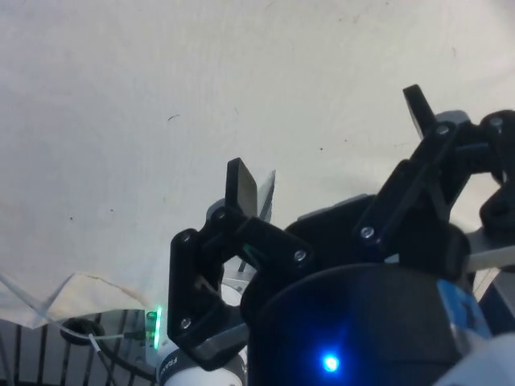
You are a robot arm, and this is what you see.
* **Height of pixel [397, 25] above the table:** 0.0 centimetres.
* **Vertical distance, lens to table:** 56.1 centimetres.
